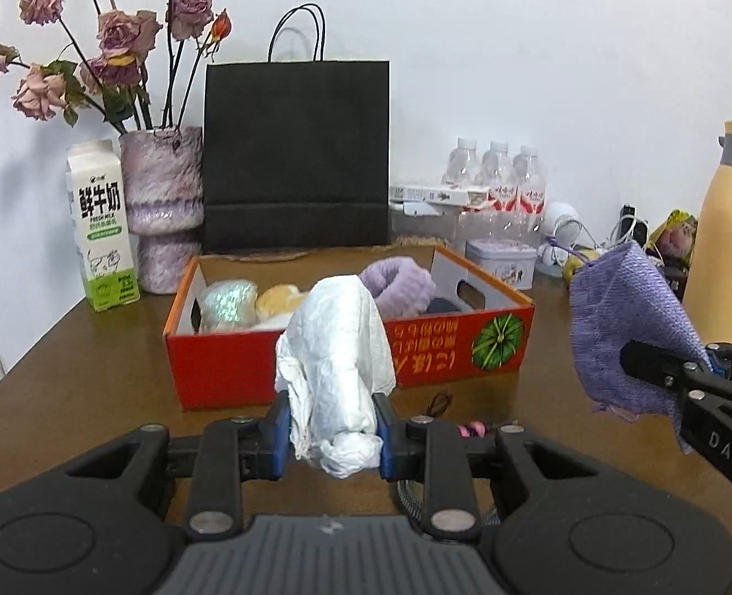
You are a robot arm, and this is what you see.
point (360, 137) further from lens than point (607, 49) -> no
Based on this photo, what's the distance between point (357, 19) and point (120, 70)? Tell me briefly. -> Best guess: 0.388m.
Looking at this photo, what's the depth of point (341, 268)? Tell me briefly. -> Maybe 0.546m.
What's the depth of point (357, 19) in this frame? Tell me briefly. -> The camera is 0.567m from point (357, 19).
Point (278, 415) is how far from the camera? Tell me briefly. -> Looks like 0.113m.
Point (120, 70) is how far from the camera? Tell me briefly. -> The depth is 0.371m.
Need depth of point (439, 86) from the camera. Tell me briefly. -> Approximately 0.630m.
